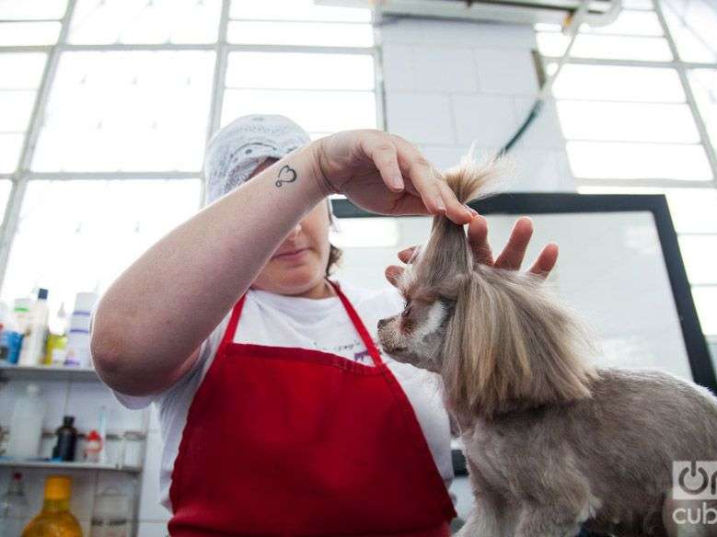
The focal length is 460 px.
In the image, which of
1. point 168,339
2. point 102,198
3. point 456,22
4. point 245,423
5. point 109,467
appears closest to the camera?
point 168,339

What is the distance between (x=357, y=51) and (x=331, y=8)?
42cm

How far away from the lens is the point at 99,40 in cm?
269

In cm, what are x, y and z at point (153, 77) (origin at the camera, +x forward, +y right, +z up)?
(262, -119, 111)

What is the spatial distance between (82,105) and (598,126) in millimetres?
2906

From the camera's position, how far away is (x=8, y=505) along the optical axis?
5.55ft

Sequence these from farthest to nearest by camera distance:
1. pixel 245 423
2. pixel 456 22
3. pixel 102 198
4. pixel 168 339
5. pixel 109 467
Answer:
pixel 456 22
pixel 102 198
pixel 109 467
pixel 245 423
pixel 168 339

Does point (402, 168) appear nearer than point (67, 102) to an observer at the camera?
Yes

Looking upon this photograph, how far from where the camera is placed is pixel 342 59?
2.72 metres

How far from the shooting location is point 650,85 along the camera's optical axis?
291 cm

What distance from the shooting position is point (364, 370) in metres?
0.88

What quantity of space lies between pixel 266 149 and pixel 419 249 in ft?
1.53

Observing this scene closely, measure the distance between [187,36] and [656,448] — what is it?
308 centimetres

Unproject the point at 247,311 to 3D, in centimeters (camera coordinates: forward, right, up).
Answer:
(93, -23, -9)

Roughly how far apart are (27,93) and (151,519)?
7.71ft

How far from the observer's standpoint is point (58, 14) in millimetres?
2768

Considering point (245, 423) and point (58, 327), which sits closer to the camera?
point (245, 423)

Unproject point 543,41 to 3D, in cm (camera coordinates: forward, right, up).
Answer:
(279, 110, 136)

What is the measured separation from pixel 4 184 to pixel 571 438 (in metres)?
2.76

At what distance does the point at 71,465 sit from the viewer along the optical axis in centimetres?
160

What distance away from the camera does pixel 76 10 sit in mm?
2794

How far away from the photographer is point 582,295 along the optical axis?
1690 millimetres

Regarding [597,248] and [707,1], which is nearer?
[597,248]
